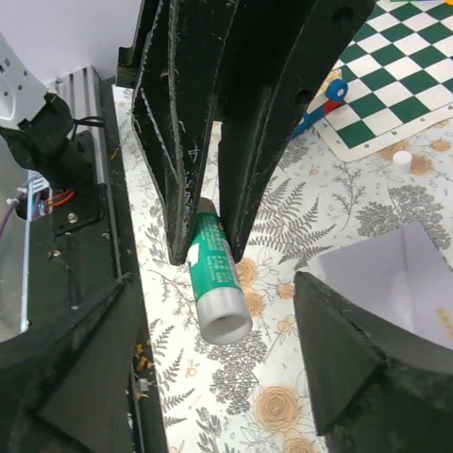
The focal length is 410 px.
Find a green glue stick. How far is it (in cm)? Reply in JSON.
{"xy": [224, 313], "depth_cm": 14.5}
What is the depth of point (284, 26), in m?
0.153
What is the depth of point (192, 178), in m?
0.163
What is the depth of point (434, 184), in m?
0.446
